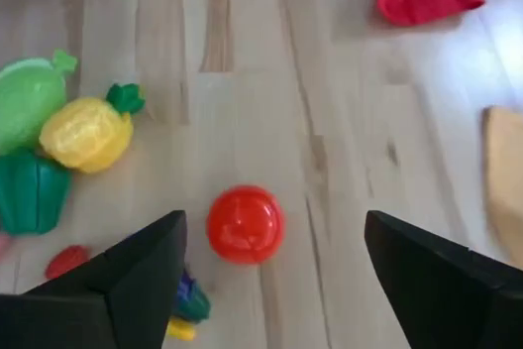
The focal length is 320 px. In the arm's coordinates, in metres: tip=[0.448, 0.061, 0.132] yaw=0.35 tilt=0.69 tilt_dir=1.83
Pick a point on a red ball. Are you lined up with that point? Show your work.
Red ball: at (244, 223)
Where the gripper would land if it went straight down: (256, 250)
Error right in the picture ≈ -0.009 m
Error up in the picture ≈ 0.016 m
Picture right, in the arm's axes = (cos(yaw), sin(yaw)) = (cos(0.35), sin(0.35)) = (0.939, 0.343)
Picture up, in the arm's axes = (-sin(yaw), cos(yaw)) = (-0.343, 0.939)
Move = error right · picture right + error up · picture up = -0.009 · (0.939, 0.343) + 0.016 · (-0.343, 0.939) = (-0.014, 0.012) m
Target = tip + move = (0.448, 0.061) + (-0.014, 0.012) = (0.434, 0.073) m
Distance to move = √((-0.014)² + 0.012²) = 0.018 m
Lined up (within 0.02 m)? 0.018 < 0.02, so yes
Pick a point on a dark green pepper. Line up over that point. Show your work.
Dark green pepper: at (25, 190)
Where the gripper would land if it went straight down: (256, 250)
Error right in the picture ≈ -0.144 m
Error up in the picture ≈ 0.032 m
Picture right, in the arm's axes = (cos(yaw), sin(yaw)) = (cos(0.35), sin(0.35)) = (0.939, 0.343)
Picture up, in the arm's axes = (-sin(yaw), cos(yaw)) = (-0.343, 0.939)
Move = error right · picture right + error up · picture up = -0.144 · (0.939, 0.343) + 0.032 · (-0.343, 0.939) = (-0.146, -0.019) m
Target = tip + move = (0.448, 0.061) + (-0.146, -0.019) = (0.302, 0.042) m
Distance to move = √((-0.146)² + (-0.019)²) = 0.147 m
Lined up to begin with (within 0.02 m)? 0.147 ≥ 0.02, so no
